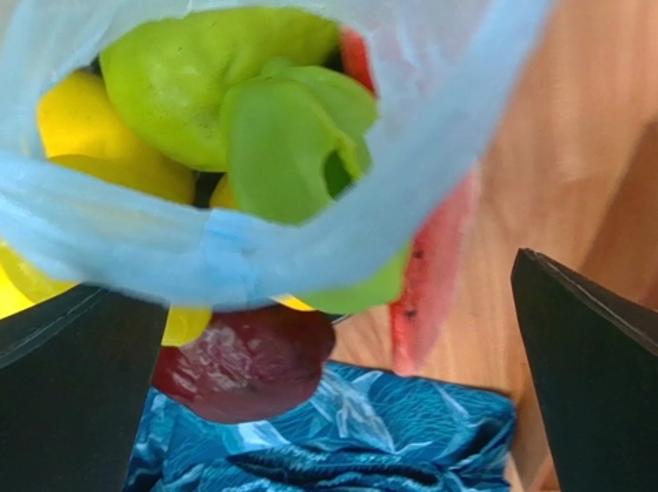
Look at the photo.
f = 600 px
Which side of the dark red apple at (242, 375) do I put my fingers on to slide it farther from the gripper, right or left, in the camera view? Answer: Right.
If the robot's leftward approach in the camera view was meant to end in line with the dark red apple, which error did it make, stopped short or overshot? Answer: Stopped short.
